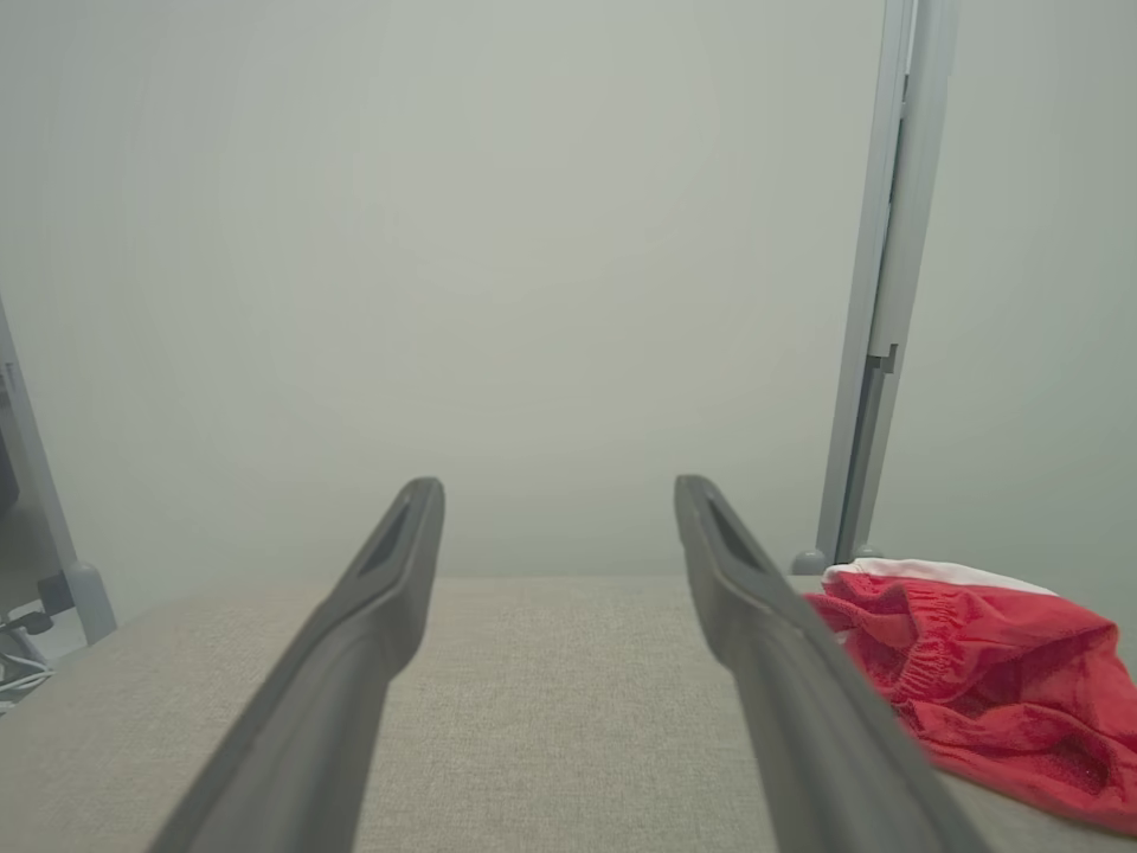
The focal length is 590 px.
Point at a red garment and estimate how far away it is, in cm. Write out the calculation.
Pixel: (991, 665)
Edge pixels: (980, 783), (1055, 596)
Size in the image = √((1055 − 980)² + (783 − 596)²) = 201 px
Physical size ≈ 9.0 cm
Depth = focal length × physical size / size in the image = 590 × 9.0 / 201 = 26.4 cm
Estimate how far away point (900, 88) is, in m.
0.578
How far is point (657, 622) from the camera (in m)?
0.389
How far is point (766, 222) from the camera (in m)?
0.614
